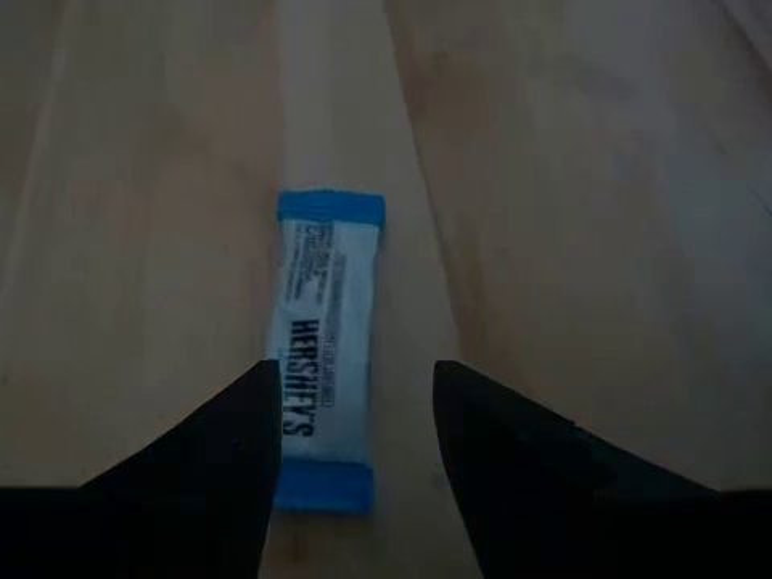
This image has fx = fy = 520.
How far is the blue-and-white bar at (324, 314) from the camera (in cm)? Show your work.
True span ~ 9.2 cm
Opposite edges: (316, 511), (330, 190)
Apparent span = sqrt((330 - 316)**2 + (511 - 190)**2) = 321 px
Depth = focal length * true span / apparent span = 520 * 9.2 / 321 = 14.9 cm
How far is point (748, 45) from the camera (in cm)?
19.9
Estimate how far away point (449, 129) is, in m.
0.184
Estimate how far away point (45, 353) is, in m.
0.150
